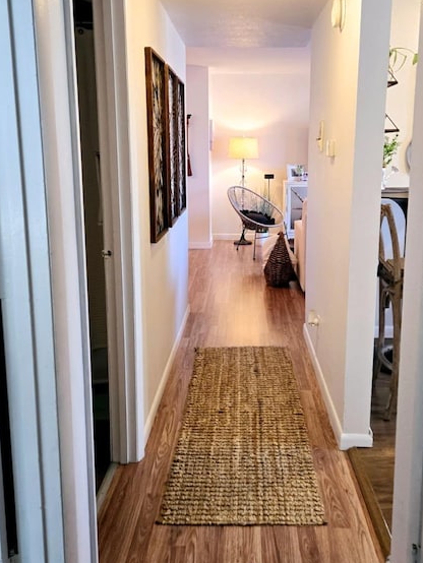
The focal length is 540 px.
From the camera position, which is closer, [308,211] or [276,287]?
[308,211]

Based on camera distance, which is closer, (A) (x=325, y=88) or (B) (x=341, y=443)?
(B) (x=341, y=443)

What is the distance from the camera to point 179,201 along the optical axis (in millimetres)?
3869

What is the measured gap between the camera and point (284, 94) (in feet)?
26.5

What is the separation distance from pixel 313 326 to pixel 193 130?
14.2 ft

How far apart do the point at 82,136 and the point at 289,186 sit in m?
5.16

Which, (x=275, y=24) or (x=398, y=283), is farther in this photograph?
(x=275, y=24)

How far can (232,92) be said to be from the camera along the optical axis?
320 inches

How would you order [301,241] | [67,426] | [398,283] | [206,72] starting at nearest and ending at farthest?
[67,426]
[398,283]
[301,241]
[206,72]

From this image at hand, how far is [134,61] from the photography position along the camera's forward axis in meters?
2.38

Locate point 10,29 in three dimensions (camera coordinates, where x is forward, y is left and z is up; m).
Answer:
(1.24, 0.46, 0.58)

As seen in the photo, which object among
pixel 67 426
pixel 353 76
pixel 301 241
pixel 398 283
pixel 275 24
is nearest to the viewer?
pixel 67 426

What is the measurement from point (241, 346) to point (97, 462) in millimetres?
1659

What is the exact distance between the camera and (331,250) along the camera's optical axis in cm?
295

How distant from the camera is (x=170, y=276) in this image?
3616mm

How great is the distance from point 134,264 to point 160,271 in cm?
81

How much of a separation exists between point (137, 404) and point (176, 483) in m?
0.37

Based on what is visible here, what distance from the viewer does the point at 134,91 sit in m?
2.39

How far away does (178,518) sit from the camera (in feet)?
7.06

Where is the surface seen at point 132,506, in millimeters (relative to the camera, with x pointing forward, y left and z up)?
(2237, 315, -906)

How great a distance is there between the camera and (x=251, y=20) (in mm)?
3417

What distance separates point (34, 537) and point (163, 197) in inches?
78.6

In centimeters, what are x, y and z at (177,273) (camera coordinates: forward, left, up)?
(398, 25, 6)
